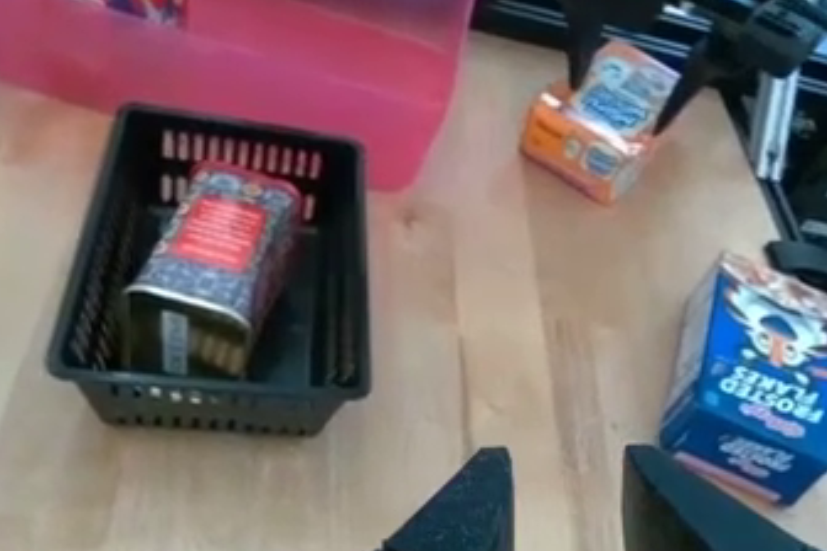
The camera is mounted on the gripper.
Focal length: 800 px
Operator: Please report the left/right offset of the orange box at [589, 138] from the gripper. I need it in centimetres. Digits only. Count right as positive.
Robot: 4.9
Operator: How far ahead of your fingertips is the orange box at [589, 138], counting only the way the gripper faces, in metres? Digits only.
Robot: 0.394
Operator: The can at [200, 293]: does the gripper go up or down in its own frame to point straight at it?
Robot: down
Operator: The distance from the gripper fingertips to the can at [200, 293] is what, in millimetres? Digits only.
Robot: 213
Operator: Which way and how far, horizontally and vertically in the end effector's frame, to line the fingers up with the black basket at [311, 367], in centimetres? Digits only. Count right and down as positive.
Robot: (-9.1, 8.0)
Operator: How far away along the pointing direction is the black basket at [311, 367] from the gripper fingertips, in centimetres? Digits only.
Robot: 23.4
